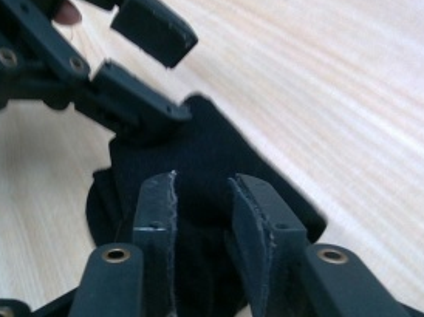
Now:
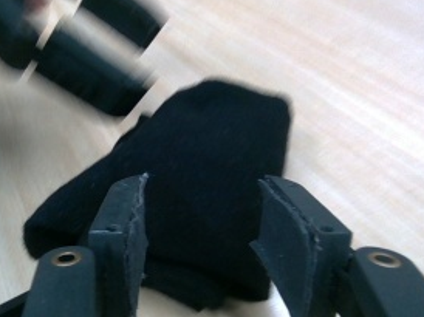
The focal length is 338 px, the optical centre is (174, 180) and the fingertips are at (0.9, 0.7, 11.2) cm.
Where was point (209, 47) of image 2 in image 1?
[227, 61]
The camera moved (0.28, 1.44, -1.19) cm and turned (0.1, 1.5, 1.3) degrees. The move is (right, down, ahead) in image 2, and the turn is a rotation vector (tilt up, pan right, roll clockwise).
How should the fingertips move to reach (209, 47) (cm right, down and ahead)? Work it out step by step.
In image 1: (227, 61)
Lens distortion: small
Corrected for the turn = (227, 61) rotated by (-0.1, -1.5, -1.3) degrees = (215, 61)
Parallax in y = 61 - 47 = 14 px
Pixels from centre = 61 - 180 = -119 px
Depth = (focal length * move down - pixels from centre * move ahead) / parallax = (338 * 1.44 - (-119) * (-1.19)) / 14 = (486.72 - 141.61) / 14 = 345.11 / 14 = 24.7 cm
Right of the camera = (x - centre x) * depth / focal length = (209 - 174) * 24.7 / 338 = 2.6 cm
Down from the camera = (y - centre y) * depth / focal length = (47 - 180) * 24.7 / 338 = -9.7 cm
From the fingertips = (right, down, depth) - fingertips = (2.6, -9.7, 24.7) - (0.9, 0.7, 11.2) = (1.7, -10.4, 13.5) cm
Between the fingers? no
